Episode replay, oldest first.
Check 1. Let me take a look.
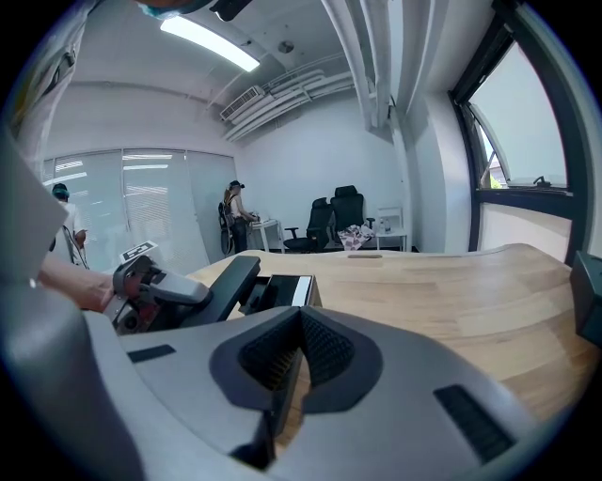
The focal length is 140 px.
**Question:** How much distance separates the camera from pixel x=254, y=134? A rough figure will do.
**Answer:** 9 ft

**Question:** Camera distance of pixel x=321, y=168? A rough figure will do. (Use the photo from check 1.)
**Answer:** 8 ft

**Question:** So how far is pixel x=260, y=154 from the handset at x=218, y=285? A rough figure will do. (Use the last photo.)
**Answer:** 11 ft

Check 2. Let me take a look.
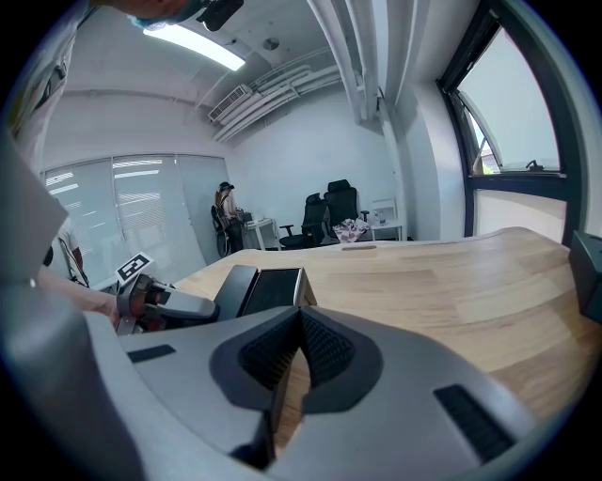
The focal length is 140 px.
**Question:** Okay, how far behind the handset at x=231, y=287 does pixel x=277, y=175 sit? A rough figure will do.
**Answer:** 8 ft

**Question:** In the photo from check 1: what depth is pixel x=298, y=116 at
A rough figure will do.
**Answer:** 7 ft

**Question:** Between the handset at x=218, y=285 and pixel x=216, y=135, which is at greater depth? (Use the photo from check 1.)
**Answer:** Pixel x=216, y=135

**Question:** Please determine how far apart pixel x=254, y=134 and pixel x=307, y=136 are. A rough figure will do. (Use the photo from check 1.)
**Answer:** 5 ft

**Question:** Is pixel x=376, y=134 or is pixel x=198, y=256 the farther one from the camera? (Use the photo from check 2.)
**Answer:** Pixel x=198, y=256

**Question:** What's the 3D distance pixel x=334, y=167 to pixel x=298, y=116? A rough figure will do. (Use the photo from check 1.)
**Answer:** 4 ft

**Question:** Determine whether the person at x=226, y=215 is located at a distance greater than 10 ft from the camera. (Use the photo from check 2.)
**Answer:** No

